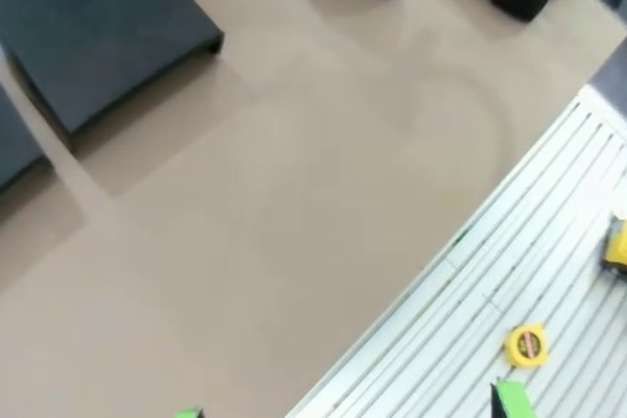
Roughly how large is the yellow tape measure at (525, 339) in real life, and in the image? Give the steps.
Actual span ≈ 6.0 cm
Opposite edges: (524, 324), (527, 367)
Span in pixels = √((527 − 524)² + (367 − 324)²) = 43 px
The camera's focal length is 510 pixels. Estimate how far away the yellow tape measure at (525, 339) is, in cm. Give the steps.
Distance = focal length × actual span / span in pixels = 510 × 6.0 / 43 = 71.2 cm
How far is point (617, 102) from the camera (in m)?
2.046
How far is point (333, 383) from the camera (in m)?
0.644
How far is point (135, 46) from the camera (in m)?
0.510
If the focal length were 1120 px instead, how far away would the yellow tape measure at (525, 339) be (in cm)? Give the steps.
Distance = focal length × actual span / span in pixels = 1120 × 6.0 / 43 = 156.3 cm
